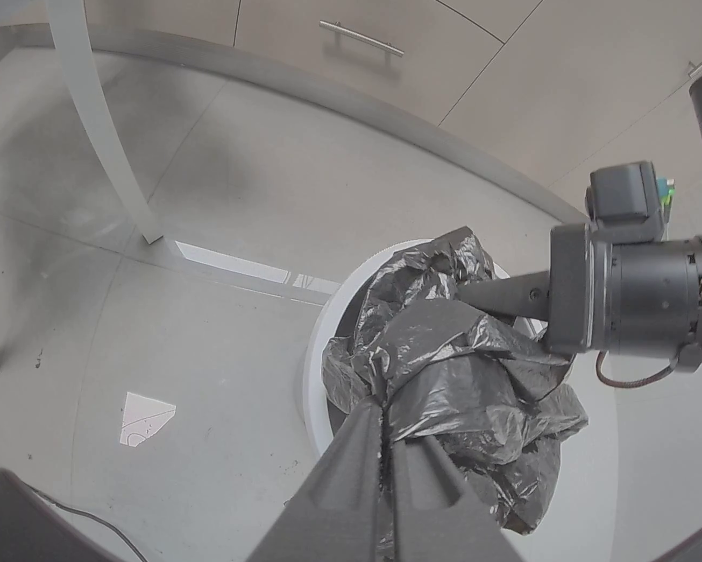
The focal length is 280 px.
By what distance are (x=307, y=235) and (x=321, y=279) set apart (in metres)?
0.080

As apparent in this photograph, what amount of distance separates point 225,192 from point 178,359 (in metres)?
0.271

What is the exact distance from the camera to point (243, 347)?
1.223ft

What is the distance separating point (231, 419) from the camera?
0.335 m

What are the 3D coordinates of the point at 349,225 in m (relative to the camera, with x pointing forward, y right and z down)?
(0.501, -0.004, -0.101)

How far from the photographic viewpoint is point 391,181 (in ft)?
1.899

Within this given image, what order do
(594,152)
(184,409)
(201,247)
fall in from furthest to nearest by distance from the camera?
(594,152), (201,247), (184,409)

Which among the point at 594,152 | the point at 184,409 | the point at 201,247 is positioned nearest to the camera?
the point at 184,409

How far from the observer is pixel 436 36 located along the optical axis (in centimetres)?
35.9

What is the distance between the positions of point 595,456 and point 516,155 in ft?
2.754

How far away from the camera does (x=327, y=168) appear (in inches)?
20.81

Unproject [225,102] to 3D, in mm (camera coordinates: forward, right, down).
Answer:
(495, -275, -370)

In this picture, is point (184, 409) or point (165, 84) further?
point (165, 84)

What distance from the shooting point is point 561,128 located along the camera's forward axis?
46.7 centimetres

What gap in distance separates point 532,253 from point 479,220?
21.4cm

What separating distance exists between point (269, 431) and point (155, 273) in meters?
0.270

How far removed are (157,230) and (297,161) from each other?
0.927ft

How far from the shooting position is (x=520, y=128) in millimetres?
499

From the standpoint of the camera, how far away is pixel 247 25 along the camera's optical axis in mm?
369

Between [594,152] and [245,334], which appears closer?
[245,334]

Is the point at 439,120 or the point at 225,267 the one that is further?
the point at 439,120

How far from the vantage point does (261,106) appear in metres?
0.524

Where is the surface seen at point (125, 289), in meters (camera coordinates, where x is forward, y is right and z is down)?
(0.336, -0.320, 0.018)
